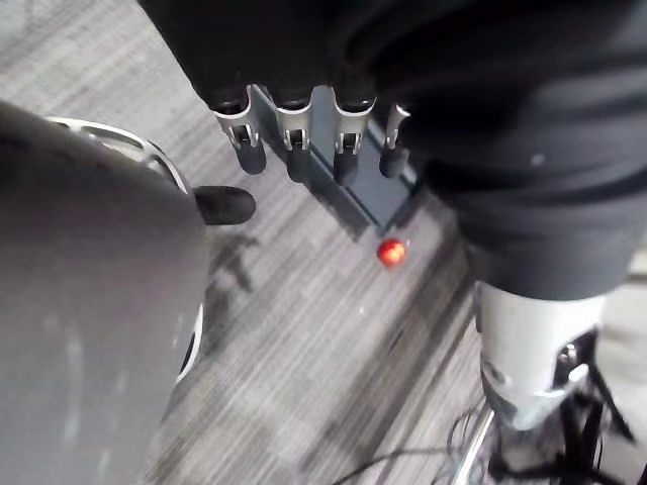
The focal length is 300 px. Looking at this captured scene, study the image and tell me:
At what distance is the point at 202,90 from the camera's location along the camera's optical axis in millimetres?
89

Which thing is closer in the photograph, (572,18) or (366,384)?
(572,18)

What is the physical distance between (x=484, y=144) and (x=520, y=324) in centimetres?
6.2

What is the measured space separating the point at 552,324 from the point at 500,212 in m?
0.045

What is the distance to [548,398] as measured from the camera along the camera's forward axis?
122 millimetres

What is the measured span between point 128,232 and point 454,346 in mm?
674

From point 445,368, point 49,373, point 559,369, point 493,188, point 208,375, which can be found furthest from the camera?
point 445,368

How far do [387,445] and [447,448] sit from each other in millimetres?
154

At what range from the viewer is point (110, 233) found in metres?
0.055

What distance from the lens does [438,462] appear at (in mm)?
623

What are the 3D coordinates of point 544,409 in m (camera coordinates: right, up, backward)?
(0.087, -0.064, -0.126)

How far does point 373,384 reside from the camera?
562mm

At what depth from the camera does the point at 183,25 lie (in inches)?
2.61

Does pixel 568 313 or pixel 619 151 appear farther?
pixel 568 313

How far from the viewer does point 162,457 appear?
17.70 inches

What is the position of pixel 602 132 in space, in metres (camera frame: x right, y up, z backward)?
(0.053, 0.023, -0.059)

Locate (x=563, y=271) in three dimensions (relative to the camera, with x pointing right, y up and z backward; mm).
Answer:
(55, -4, -74)

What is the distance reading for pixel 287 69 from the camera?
8.2 centimetres

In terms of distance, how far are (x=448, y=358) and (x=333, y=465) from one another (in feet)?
0.974

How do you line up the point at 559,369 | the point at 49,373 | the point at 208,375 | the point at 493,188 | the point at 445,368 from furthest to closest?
1. the point at 445,368
2. the point at 208,375
3. the point at 559,369
4. the point at 493,188
5. the point at 49,373

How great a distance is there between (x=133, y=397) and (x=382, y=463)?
25.08 inches

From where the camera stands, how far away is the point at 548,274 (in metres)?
0.076
